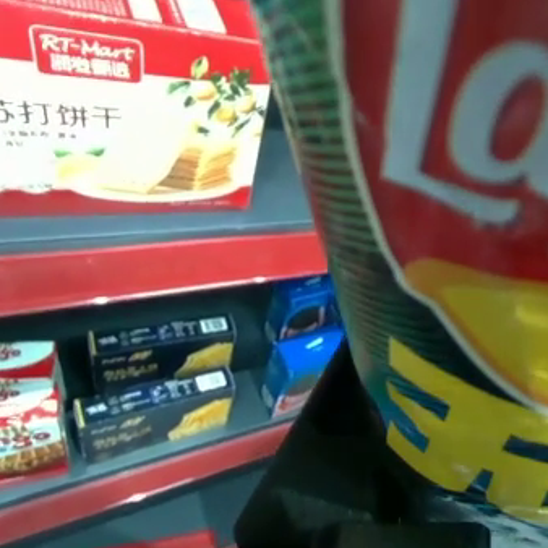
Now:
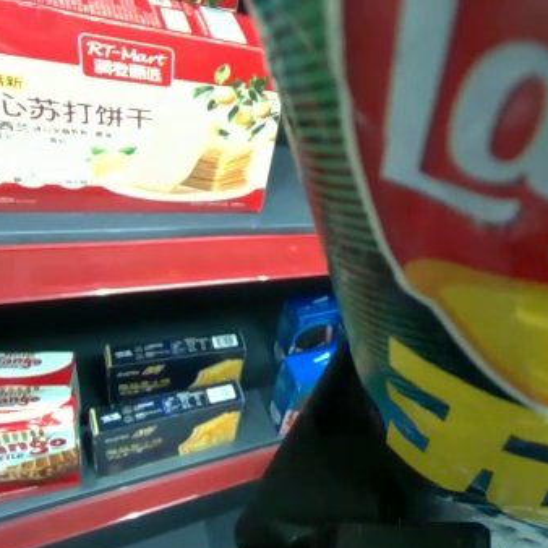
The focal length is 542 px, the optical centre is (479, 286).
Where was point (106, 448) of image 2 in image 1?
[93, 438]
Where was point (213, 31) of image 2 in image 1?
[187, 19]
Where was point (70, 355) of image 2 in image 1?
[51, 345]
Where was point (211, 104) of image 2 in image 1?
[188, 100]
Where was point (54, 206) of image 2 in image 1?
[16, 212]
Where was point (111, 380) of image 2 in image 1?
[95, 367]
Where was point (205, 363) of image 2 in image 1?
[193, 348]
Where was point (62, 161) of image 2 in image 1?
[21, 165]
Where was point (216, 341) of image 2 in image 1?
[204, 325]
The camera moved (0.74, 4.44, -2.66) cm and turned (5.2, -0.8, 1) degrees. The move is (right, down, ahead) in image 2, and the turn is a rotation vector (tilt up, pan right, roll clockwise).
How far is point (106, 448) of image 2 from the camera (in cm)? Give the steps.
Match in image 1: (93, 438)
Lens distortion: small
Without the rotation = (93, 438) rotated by (-5.2, 0.8, -1) degrees = (96, 498)
Parallax in y = 498 − 448 = 50 px
Pixels from centre = 498 − 286 = 212 px
Depth = (focal length × move down − pixels from centre × move ahead) ÷ parallax = (542 × 4.44 − 212 × (-2.66)) ÷ 50 = (2406.48 − (-563.92)) ÷ 50 = 2970.4 ÷ 50 = 59.4 cm
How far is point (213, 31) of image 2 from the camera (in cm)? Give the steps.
Match in image 1: (187, 19)
Lens distortion: small
Without the rotation = (187, 19) rotated by (-5.2, 0.8, -1) degrees = (204, 84)
Parallax in y = 84 − 31 = 53 px
Pixels from centre = 84 − 286 = -202 px
Depth = (focal length × move down − pixels from centre × move ahead) ÷ parallax = (542 × 4.44 − (-202) × (-2.66)) ÷ 53 = (2406.48 − 537.32) ÷ 53 = 1869.16 ÷ 53 = 35.3 cm
